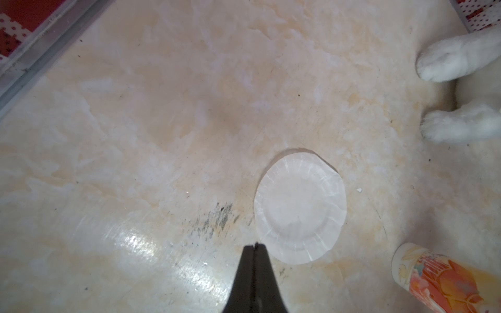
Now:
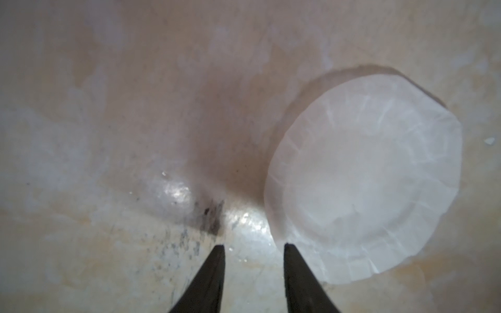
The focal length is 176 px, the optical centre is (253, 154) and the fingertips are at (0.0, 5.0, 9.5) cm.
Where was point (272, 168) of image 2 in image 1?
[259, 188]
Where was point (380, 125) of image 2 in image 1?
[308, 174]
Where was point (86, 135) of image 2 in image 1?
[175, 159]
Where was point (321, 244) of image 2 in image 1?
[281, 237]
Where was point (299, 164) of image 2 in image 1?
[272, 188]
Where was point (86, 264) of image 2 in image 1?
[143, 235]
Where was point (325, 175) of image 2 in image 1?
[284, 196]
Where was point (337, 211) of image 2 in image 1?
[290, 219]
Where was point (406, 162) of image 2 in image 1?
[322, 194]
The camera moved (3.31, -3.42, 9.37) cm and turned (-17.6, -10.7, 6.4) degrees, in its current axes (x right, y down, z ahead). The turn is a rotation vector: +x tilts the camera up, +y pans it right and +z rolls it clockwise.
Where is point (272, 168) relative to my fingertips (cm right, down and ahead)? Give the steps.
Match in image 1: (259, 188)
Lens distortion: small
Without the rotation = (259, 188) rotated by (17.6, 10.7, -6.4) degrees = (293, 131)
Disparity in y = 131 − 168 = -37 px
Pixels from centre = 131 − 154 = -23 px
Depth = (focal length × move down − pixels from centre × move ahead) ÷ disparity = (176 × (-3.42) − (-23) × 9.37) ÷ (-37) = (-601.92 − (-215.51)) ÷ (-37) = -386.41 ÷ (-37) = 10.4 cm
Right of the camera = (x − centre x) × depth ÷ focal length = (272 − 253) × 10.4 ÷ 176 = 1.1 cm
Down from the camera = (y − centre y) × depth ÷ focal length = (168 − 154) × 10.4 ÷ 176 = 0.8 cm
Offset = (right, down, depth) − fingertips = (1.1, 0.8, 10.4) − (0.0, 5.0, 9.5) = (1.1, -4.2, 0.9) cm
Between the fingers? no
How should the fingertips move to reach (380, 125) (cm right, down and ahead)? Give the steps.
Match in image 1: (308, 174)
Lens distortion: small
Without the rotation = (308, 174) rotated by (17.6, 10.7, -6.4) degrees = (347, 110)
Disparity in x = 347 − 380 = -33 px
Pixels from centre = 347 − 253 = 94 px
Depth = (focal length × move right − pixels from centre × move ahead) ÷ disparity = (176 × 3.31 − 94 × 9.37) ÷ (-33) = (582.56 − 880.78) ÷ (-33) = -298.22 ÷ (-33) = 9.0 cm
Right of the camera = (x − centre x) × depth ÷ focal length = (380 − 253) × 9.0 ÷ 176 = 6.5 cm
Down from the camera = (y − centre y) × depth ÷ focal length = (125 − 154) × 9.0 ÷ 176 = -1.5 cm
Offset = (right, down, depth) − fingertips = (6.5, -1.5, 9.0) − (0.0, 5.0, 9.5) = (6.5, -6.5, -0.5) cm
Between the fingers? no
